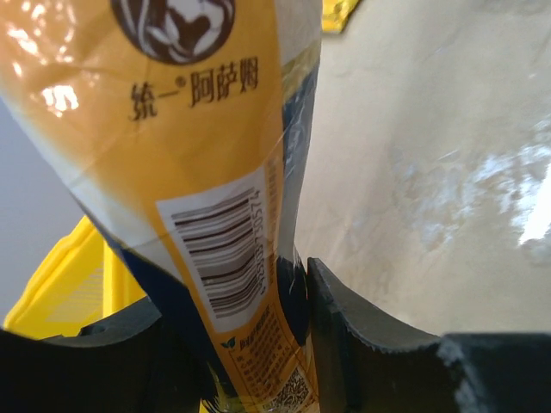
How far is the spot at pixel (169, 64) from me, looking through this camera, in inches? 2.0 in
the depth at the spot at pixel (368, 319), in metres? 0.080 m
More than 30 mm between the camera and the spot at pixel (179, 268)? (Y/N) Y
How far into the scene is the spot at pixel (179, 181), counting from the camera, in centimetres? 5.8 cm
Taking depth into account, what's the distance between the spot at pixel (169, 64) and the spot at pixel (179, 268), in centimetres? 3.9 cm
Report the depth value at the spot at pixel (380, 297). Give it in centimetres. 33.4 cm
